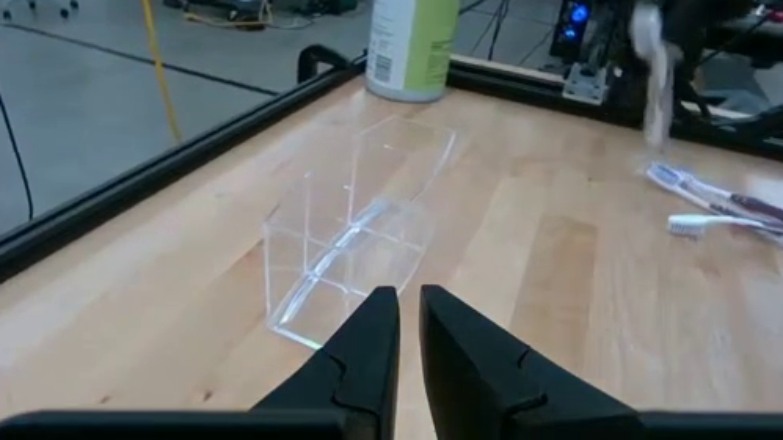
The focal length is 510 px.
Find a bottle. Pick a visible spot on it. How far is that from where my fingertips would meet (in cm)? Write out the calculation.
Where the fingertips would meet: pixel (405, 302), depth ≈ 11.0 cm
Bottle: pixel (419, 8), depth ≈ 60.1 cm
Forward = object depth − fingertip depth = 60.1 − 11.0 = 49.1 cm
Right of the fingertips ≈ 6.2 cm
Down from the fingertips ≈ -26.2 cm
Distance = √(forward² + right² + down²) = √(49.1² + 6.2² + (-26.2)²) = 56.0 cm
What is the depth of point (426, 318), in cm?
9.7
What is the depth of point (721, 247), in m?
0.43
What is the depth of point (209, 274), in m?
0.34
